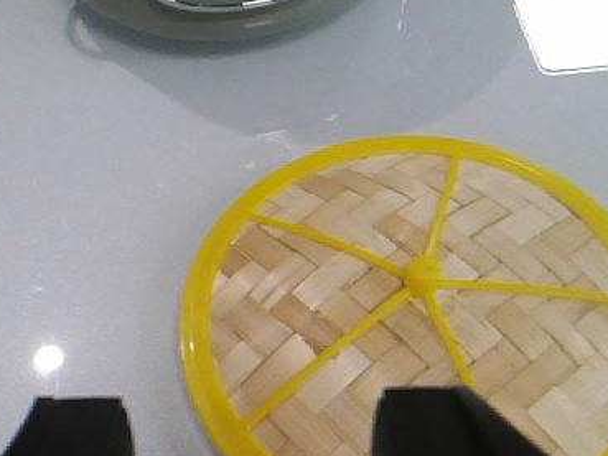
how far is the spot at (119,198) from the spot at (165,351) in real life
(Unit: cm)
around 10.3 centimeters
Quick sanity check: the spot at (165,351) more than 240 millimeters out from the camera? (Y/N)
Y
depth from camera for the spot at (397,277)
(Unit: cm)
around 36.9 centimeters
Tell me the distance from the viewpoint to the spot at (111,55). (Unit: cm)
around 52.2 centimeters
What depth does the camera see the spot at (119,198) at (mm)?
around 451 millimeters
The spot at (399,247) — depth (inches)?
around 15.0 inches
